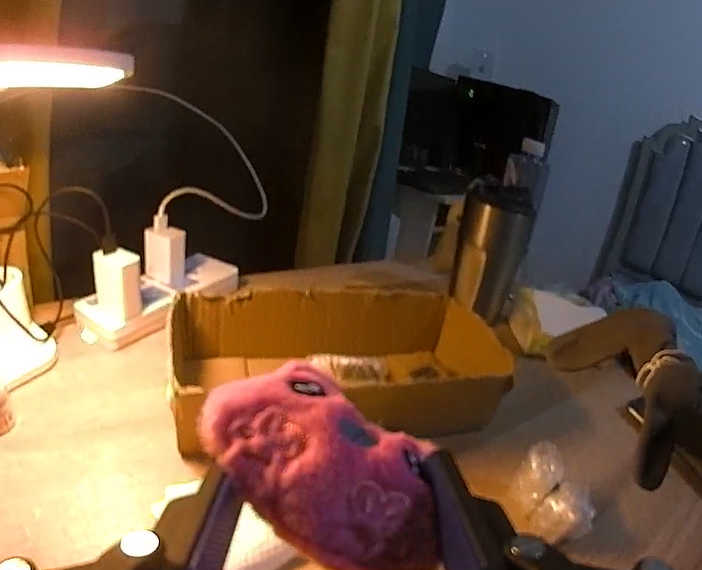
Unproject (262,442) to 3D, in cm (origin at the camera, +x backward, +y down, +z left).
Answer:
(-10.0, 3.7, 2.1)

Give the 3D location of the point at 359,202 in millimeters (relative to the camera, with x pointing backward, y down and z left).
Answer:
(-1113, -208, -21)

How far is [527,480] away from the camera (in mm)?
257

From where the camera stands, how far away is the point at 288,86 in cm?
99.8

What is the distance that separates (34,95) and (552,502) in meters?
0.605

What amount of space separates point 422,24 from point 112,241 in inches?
59.32

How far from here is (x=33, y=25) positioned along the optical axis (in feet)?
1.073

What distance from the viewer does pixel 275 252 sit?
110.4 centimetres

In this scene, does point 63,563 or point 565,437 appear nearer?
point 63,563

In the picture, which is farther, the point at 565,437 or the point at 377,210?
the point at 377,210

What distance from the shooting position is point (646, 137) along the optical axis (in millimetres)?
1663

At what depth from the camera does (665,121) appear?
5.249 feet

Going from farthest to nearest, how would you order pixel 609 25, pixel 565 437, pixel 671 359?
1. pixel 609 25
2. pixel 565 437
3. pixel 671 359

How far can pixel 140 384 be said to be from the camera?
33.6 centimetres

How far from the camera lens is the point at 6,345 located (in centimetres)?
30.9

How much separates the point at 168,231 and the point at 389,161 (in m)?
0.814

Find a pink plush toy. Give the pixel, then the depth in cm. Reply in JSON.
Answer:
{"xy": [327, 469], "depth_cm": 9.6}

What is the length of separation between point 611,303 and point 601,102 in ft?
3.122
